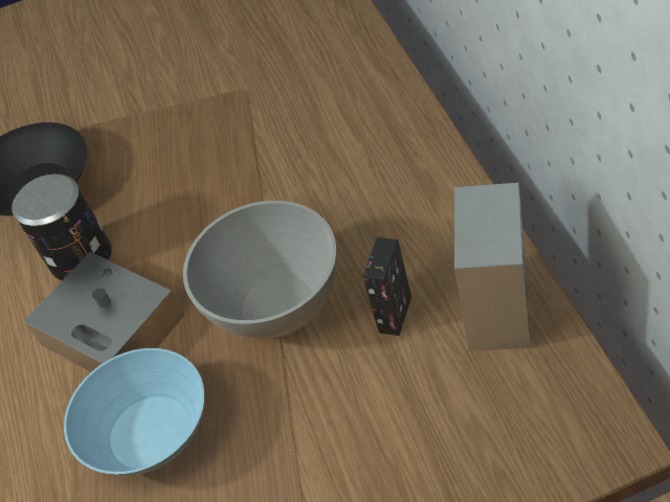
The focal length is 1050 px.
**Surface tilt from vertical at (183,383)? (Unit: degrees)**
32 deg.

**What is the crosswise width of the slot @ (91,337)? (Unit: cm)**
1.8cm.

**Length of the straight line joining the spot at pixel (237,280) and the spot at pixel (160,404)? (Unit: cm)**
15.7cm.

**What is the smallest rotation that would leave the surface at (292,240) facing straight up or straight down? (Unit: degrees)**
61 deg.

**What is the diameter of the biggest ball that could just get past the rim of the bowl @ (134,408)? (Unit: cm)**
13.5cm.

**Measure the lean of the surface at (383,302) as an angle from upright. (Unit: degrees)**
0 deg.

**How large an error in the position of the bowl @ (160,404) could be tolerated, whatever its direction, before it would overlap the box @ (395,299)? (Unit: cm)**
18.2cm.

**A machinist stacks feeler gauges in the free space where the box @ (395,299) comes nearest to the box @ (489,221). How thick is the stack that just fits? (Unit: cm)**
6.1cm.

